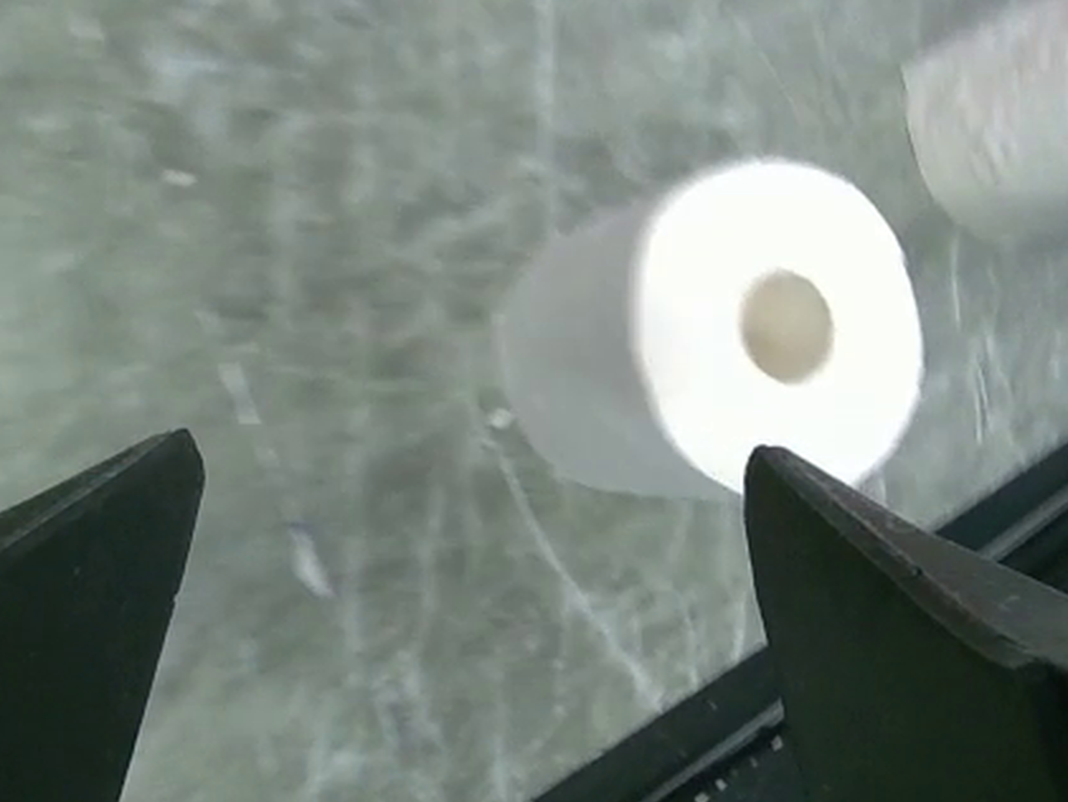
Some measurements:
1. Which side of the image should the roll at [721, 318] move toward to become horizontally centred?
left
2. Is the roll at [721, 318] narrow enough for the robot's fingers, which open to 65 mm? Reply YES or NO.
NO
